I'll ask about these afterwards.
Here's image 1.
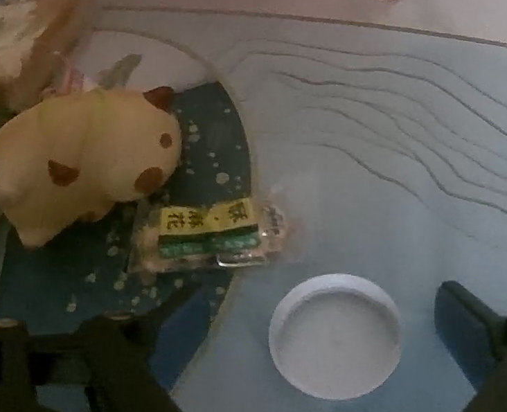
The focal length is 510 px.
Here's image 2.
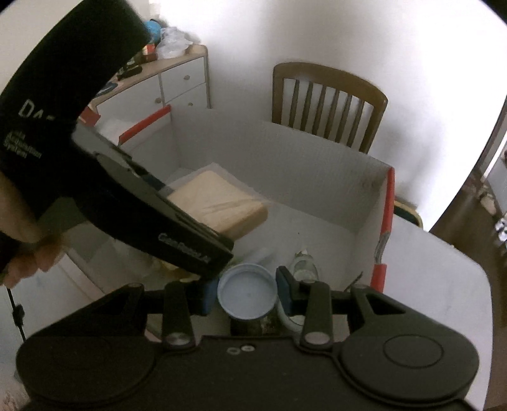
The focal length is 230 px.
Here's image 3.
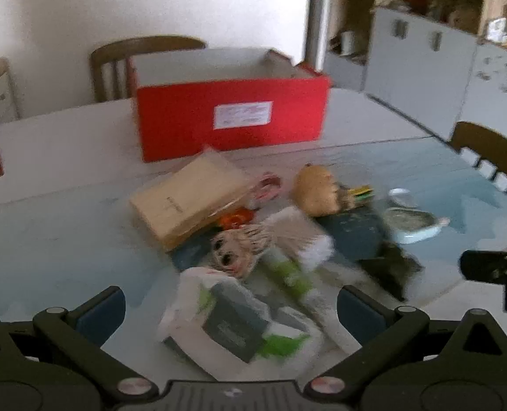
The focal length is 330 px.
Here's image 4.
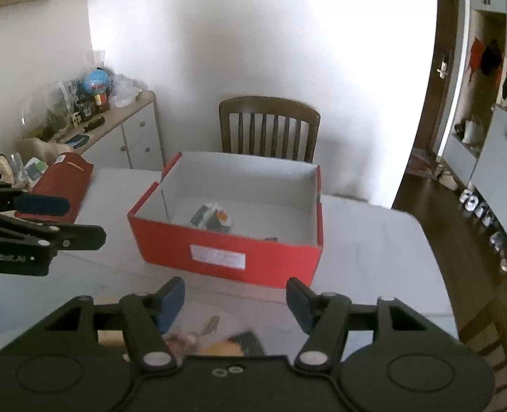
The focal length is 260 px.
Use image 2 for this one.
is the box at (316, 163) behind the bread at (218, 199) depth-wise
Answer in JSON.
{"estimate": true}
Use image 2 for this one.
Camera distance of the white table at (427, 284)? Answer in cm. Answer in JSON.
{"estimate_cm": 22.6}
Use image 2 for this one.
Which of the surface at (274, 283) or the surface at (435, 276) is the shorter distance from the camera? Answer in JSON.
{"estimate": "surface at (274, 283)"}
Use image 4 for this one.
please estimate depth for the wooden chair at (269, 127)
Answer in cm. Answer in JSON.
{"estimate_cm": 121.2}
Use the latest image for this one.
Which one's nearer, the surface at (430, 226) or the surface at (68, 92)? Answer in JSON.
{"estimate": "surface at (68, 92)"}
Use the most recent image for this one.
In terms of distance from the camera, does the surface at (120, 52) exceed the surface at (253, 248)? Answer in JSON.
{"estimate": true}
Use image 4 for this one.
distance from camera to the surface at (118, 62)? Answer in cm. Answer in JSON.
{"estimate_cm": 107.7}
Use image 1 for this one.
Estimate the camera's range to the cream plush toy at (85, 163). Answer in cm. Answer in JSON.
{"estimate_cm": 17.3}
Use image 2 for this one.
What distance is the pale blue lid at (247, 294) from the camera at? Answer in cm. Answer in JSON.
{"estimate_cm": 13.6}
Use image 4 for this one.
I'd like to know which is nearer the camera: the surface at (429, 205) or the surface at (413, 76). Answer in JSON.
{"estimate": "surface at (413, 76)"}
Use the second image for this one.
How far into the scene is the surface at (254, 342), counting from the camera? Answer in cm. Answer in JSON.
{"estimate_cm": 5.7}
